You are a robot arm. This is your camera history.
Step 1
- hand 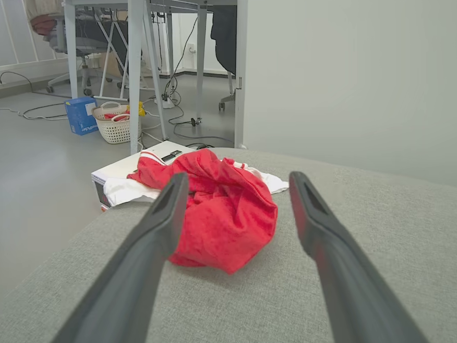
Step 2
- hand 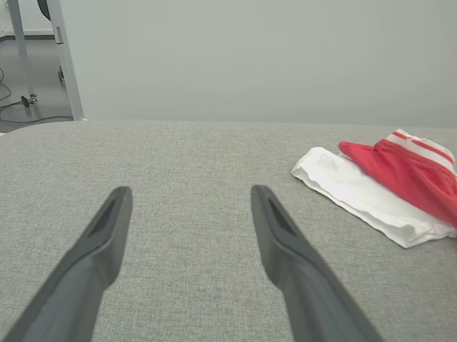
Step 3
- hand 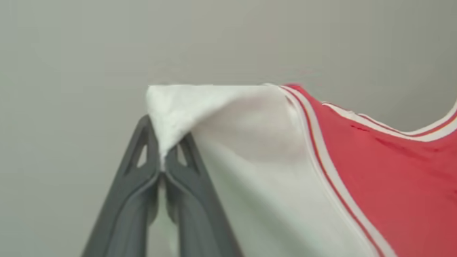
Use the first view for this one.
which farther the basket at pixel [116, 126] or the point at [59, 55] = The point at [59, 55]
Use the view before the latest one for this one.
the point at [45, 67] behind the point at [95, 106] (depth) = 48 inches
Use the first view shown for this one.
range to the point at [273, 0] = 23 inches
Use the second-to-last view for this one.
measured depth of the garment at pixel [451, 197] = 10 inches
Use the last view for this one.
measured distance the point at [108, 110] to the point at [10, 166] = 5 inches
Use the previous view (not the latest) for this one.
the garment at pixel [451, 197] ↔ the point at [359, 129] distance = 8 inches
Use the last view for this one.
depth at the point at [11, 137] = 14 inches
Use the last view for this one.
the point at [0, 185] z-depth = 14 inches
